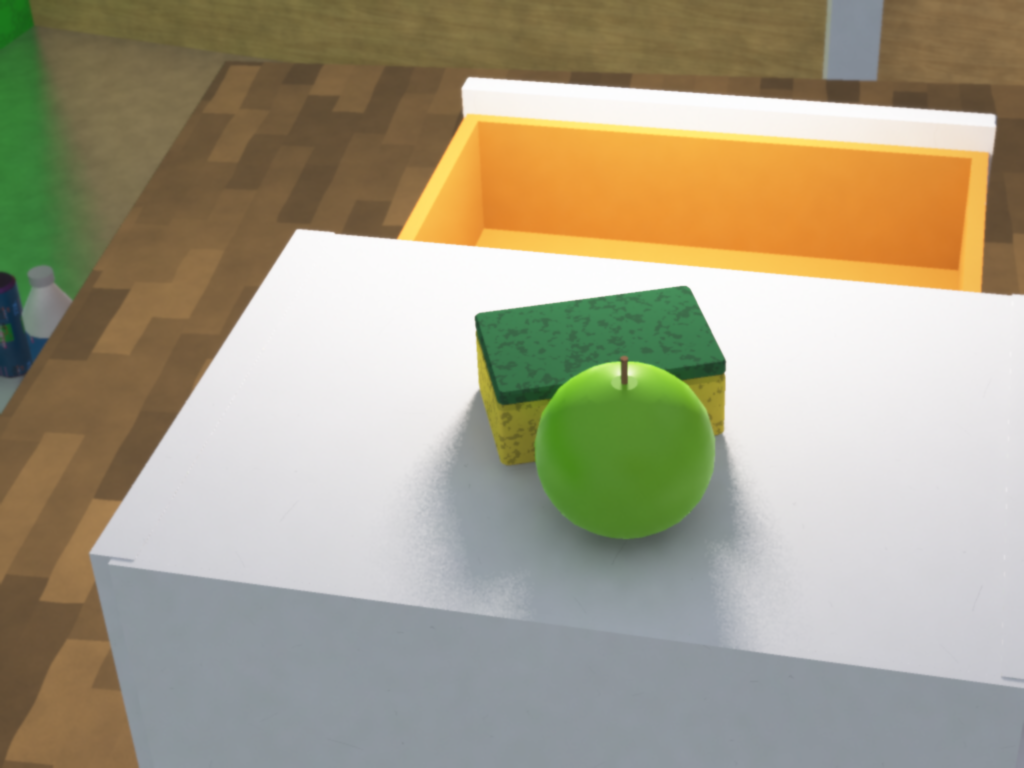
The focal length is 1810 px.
The Euclidean distance from the spot at pixel (361, 125) to the sponge at pixel (585, 341) measures 1.45 metres.
The picture puts the spot at pixel (979, 322) at a depth of 0.74 metres.
The sponge at pixel (585, 341) has a depth from the camera of 0.68 metres.
Relative to the camera, the spot at pixel (947, 56) sits at a depth of 3.76 metres.
